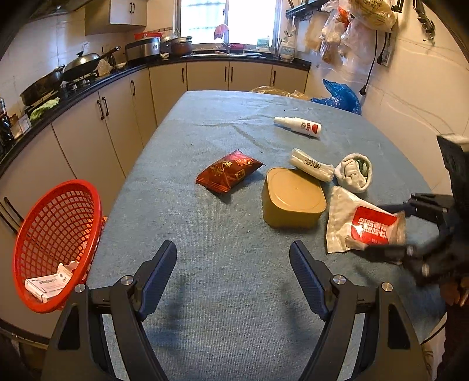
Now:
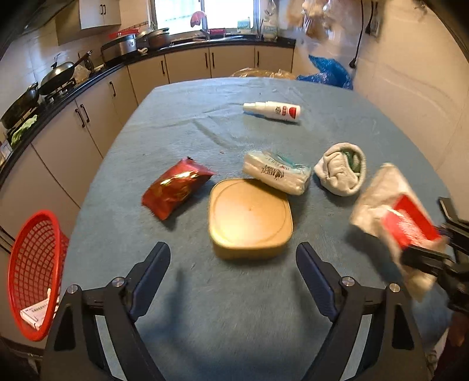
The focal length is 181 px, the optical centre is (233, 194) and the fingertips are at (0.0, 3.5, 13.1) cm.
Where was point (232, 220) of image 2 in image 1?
[285, 193]
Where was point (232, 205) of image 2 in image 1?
[283, 184]
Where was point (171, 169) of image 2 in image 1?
[228, 156]
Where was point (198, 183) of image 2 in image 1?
[250, 170]
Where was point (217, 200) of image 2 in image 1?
[272, 180]
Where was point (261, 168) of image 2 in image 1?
[305, 160]
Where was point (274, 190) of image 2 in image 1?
[311, 178]
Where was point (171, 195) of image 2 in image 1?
[230, 174]
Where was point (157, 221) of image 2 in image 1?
[212, 196]
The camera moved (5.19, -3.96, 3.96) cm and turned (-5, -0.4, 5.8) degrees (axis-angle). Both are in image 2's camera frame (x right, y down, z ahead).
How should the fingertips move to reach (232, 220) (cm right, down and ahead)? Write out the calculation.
In image 1: (285, 193)
Lens distortion: small
Without the rotation = (285, 193) rotated by (5, 0.4, -5.8) degrees = (285, 172)
Parallax in x = 285 - 232 = 53 px
Pixels from centre = 285 - 233 = 52 px
Depth = (focal length * move right - pixels from centre * move ahead) / parallax = (181 * 5.19 - 52 * 3.96) / 53 = (939.39 - 205.92) / 53 = 733.47 / 53 = 13.8 cm
Right of the camera = (x - centre x) * depth / focal length = (232 - 233) * 13.8 / 181 = -0.1 cm
Down from the camera = (y - centre y) * depth / focal length = (220 - 194) * 13.8 / 181 = 2.0 cm
Offset = (right, down, depth) - fingertips = (-0.1, 2.0, 13.8) - (0.0, 3.5, 13.1) = (-0.1, -1.5, 0.7) cm
Is that point where the fingertips would close? maybe
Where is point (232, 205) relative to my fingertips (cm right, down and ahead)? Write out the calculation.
In image 1: (283, 184)
Lens distortion: small
Without the rotation = (283, 184) rotated by (5, 0.4, -5.8) degrees = (283, 163)
Parallax in x = 283 - 232 = 51 px
Pixels from centre = 283 - 233 = 50 px
Depth = (focal length * move right - pixels from centre * move ahead) / parallax = (181 * 5.19 - 50 * 3.96) / 51 = (939.39 - 198) / 51 = 741.39 / 51 = 14.5 cm
Right of the camera = (x - centre x) * depth / focal length = (232 - 233) * 14.5 / 181 = -0.1 cm
Down from the camera = (y - centre y) * depth / focal length = (205 - 194) * 14.5 / 181 = 0.9 cm
Offset = (right, down, depth) - fingertips = (-0.1, 0.9, 14.5) - (0.0, 3.5, 13.1) = (-0.1, -2.6, 1.4) cm
Is that point where the fingertips would close? no
